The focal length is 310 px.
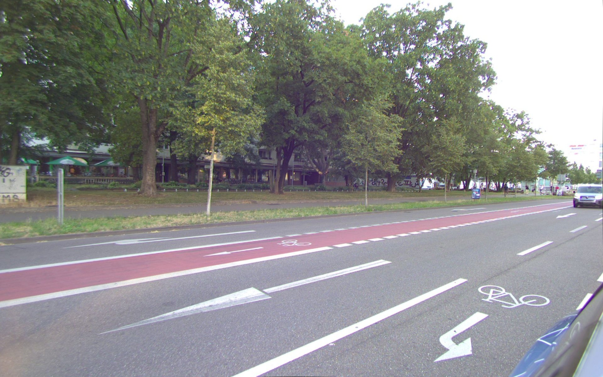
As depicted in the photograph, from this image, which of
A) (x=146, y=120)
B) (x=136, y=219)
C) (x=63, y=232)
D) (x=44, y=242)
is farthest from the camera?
(x=146, y=120)

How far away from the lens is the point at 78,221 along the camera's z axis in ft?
34.2

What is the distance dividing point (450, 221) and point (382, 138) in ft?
22.6

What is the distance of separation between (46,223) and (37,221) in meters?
0.95

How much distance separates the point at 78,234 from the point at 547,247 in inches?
477

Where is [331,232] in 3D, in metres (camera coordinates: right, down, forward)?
(1.05, 1.41, 9.73)

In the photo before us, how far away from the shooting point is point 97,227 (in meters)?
9.02

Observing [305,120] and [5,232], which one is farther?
[305,120]

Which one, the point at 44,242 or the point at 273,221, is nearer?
the point at 44,242

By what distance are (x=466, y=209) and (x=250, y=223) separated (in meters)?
15.3

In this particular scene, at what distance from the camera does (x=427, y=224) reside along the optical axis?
11.8 metres

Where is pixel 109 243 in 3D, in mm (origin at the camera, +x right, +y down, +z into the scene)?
(-4571, 1380, 7595)

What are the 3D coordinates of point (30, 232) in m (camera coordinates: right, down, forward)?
(-6.97, 1.20, 8.15)

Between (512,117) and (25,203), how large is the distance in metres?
56.9

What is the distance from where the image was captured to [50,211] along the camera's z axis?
12408mm

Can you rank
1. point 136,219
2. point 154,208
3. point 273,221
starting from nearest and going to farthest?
point 136,219
point 273,221
point 154,208

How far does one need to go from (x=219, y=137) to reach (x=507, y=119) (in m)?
50.7

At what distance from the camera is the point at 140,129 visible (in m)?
19.9

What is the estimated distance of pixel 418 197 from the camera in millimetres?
29600

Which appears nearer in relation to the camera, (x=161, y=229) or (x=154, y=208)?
(x=161, y=229)

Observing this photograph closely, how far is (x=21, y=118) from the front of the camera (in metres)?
11.8

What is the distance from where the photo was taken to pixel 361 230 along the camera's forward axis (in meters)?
10.1

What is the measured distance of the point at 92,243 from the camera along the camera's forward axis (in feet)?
25.1
